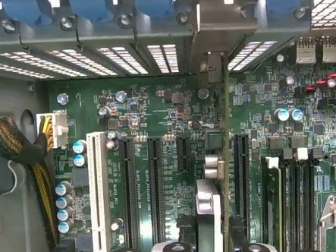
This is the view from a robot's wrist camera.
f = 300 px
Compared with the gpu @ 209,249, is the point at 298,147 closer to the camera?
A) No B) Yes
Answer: A)
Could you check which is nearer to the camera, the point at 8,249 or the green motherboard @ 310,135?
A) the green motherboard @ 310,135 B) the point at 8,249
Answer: B)
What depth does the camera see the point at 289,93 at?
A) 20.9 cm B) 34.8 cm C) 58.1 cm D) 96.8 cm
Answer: A)
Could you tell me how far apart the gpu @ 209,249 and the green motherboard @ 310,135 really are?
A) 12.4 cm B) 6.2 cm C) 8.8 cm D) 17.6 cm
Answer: A)
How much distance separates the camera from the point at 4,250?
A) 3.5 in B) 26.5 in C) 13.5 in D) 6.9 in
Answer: D)
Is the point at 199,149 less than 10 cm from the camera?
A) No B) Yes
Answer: A)
